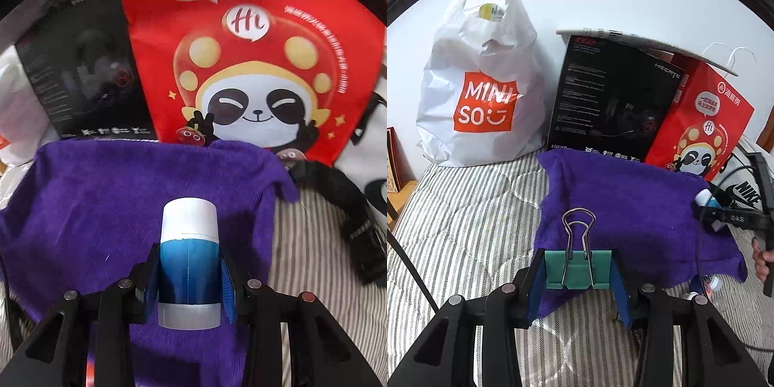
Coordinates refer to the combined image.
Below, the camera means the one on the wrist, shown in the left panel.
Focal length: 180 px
How wide is the white cap at x=190, y=220 from the gripper's point of view? Reply in plain English.
Answer: Somewhere near 3.2 cm.
Give me the depth of the black strap at x=344, y=208. Reply in plain English.
Answer: The camera is 15.7 cm from the black strap at x=344, y=208.
How far does the white cap at x=190, y=220 sit from the black strap at x=344, y=208? Reply in plain English.
Answer: It's about 18.7 cm.
Determine whether the purple towel at x=102, y=202 or the white cap at x=190, y=220 is closer to the camera. Reply in plain English.
Answer: The white cap, it seems.
